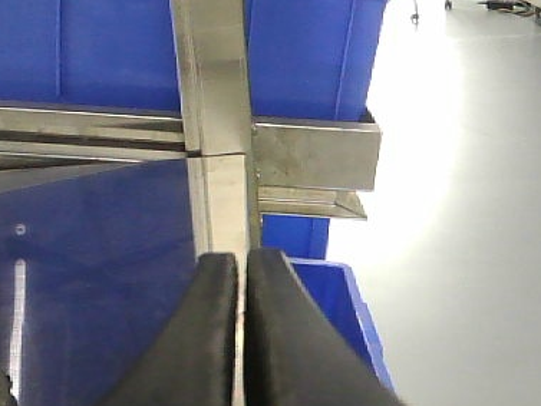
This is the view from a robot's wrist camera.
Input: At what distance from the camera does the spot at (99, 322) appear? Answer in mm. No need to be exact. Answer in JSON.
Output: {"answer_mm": 429}
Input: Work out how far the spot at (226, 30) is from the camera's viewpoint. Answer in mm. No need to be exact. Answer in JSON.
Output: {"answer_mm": 620}
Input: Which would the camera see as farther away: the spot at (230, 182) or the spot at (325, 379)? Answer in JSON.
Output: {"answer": "spot at (230, 182)"}
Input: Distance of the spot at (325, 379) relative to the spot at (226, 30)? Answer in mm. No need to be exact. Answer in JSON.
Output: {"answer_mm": 568}
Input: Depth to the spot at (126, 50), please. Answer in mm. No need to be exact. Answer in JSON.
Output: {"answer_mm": 707}
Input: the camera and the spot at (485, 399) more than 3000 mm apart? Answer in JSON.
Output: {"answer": false}
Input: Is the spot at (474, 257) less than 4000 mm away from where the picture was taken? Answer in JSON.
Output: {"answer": true}
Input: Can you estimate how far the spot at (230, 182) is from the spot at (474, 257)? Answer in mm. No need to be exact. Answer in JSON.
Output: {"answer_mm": 1881}
